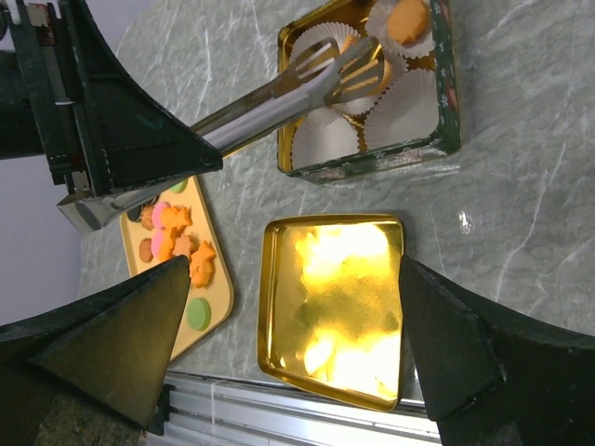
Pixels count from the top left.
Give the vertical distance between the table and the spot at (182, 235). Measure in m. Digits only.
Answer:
0.016
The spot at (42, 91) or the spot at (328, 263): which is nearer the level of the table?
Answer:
spot at (328, 263)
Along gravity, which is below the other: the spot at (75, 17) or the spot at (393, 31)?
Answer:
spot at (393, 31)
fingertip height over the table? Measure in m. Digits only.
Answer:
0.207
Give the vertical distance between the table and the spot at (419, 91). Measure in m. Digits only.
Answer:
0.017
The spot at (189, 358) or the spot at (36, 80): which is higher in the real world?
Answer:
spot at (36, 80)
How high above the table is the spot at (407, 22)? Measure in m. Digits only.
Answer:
0.023
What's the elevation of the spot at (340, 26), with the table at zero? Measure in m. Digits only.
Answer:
0.028
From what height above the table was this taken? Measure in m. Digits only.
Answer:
0.321
